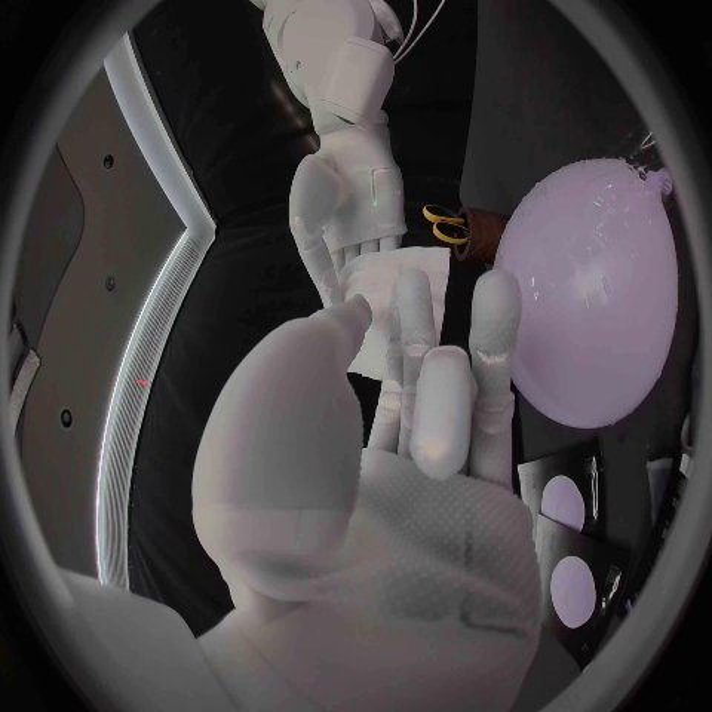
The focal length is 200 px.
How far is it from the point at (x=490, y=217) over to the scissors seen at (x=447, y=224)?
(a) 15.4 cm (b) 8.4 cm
b
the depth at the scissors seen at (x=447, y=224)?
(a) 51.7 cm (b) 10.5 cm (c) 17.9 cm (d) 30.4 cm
d
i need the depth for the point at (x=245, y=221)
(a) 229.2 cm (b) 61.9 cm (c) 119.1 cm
c
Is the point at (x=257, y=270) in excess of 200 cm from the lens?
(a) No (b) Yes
a
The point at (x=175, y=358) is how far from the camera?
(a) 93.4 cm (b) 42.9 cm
a
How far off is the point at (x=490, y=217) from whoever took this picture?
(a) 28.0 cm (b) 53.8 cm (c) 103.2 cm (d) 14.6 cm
a
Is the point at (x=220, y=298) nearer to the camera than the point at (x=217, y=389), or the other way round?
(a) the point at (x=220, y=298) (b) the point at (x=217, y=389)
b
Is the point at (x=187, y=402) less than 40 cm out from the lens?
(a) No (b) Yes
a
